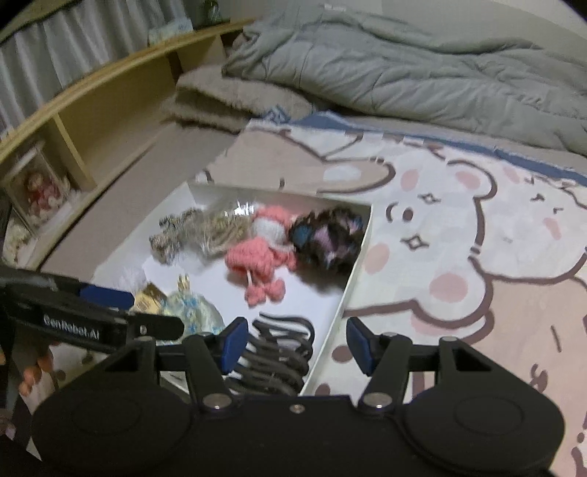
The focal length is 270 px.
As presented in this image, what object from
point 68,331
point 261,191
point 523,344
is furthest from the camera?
point 261,191

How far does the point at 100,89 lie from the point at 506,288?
1.169m

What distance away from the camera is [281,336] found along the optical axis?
22.5 cm

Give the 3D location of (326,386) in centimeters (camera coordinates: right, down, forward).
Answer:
(2.5, 11.7, 22.5)

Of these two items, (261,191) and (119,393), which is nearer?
(119,393)

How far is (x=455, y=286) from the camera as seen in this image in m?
0.266

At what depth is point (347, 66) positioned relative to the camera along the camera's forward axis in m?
0.550

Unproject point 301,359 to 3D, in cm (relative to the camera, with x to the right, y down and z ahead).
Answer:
(0.2, 8.3, 20.8)

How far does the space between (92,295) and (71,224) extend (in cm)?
51.8

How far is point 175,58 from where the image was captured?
2.830 feet

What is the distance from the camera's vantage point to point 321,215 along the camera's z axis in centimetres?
30.8

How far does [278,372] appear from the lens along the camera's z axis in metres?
0.203

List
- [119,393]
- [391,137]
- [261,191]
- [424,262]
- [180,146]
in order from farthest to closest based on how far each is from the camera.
[180,146] → [391,137] → [261,191] → [424,262] → [119,393]

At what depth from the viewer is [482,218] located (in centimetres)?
32.2

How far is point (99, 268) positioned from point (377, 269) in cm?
42.1

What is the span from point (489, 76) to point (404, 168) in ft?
1.893

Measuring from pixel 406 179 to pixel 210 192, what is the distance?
12.38 inches

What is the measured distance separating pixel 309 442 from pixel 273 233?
28.3 centimetres

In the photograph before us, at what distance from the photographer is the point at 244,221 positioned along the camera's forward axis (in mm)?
342

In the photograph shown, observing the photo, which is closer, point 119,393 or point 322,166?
point 119,393

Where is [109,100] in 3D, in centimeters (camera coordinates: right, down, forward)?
(-66.7, -54.8, 67.7)

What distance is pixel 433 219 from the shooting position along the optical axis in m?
0.338

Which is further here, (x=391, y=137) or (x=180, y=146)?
(x=180, y=146)
